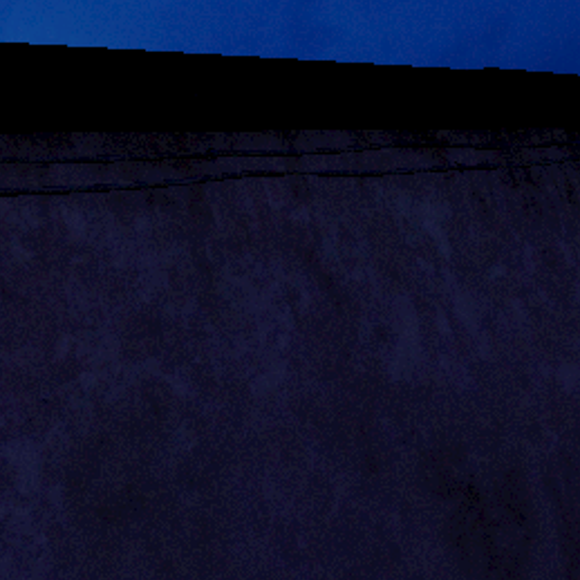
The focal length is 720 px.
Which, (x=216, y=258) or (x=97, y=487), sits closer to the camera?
(x=97, y=487)

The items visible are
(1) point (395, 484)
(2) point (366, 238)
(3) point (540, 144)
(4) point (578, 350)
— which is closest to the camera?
(1) point (395, 484)

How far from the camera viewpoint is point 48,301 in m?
2.07

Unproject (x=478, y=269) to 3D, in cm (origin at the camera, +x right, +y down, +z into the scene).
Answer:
(80, -10, 306)

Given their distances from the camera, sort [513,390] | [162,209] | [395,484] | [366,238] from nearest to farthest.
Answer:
1. [162,209]
2. [395,484]
3. [366,238]
4. [513,390]

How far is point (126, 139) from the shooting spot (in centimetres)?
233

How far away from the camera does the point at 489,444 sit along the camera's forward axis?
9.28 ft

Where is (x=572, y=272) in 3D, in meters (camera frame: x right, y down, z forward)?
(1.32, -0.10, 3.39)

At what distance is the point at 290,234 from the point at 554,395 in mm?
1382

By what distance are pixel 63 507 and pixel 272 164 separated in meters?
1.34

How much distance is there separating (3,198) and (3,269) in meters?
0.22

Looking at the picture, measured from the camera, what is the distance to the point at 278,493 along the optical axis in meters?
2.31

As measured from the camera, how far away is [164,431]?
2159 mm

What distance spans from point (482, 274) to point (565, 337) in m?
0.52

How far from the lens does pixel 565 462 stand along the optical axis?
303 centimetres

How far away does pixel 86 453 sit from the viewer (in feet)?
6.65

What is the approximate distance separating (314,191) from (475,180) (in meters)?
0.91

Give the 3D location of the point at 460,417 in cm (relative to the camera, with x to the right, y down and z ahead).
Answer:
(64, 47, 279)

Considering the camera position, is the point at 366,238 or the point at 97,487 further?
the point at 366,238

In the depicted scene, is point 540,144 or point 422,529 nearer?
point 422,529

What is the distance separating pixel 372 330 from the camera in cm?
267

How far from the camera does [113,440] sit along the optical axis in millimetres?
2074

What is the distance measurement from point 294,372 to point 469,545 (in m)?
0.90
